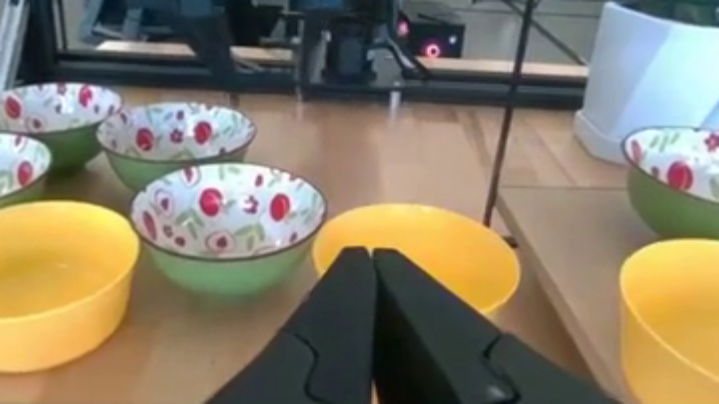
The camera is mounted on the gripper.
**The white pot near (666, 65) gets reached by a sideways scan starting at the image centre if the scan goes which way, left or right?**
right

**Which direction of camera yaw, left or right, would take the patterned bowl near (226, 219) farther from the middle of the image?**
right

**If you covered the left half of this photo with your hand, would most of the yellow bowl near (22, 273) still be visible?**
no

